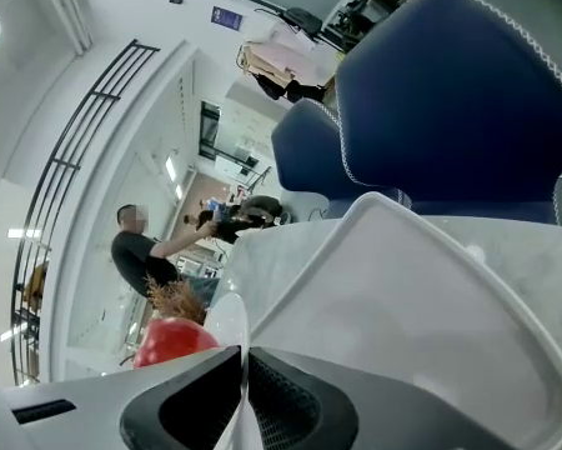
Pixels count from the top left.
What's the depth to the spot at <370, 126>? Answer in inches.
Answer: About 13.5 inches
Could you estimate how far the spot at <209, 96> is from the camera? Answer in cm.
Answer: About 357.6 centimetres
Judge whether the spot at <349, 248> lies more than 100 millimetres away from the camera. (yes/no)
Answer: Yes
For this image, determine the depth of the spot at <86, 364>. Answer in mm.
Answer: About 1310 millimetres
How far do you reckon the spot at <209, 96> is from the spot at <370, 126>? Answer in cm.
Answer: About 444.8 centimetres
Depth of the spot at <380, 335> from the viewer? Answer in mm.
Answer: About 146 millimetres
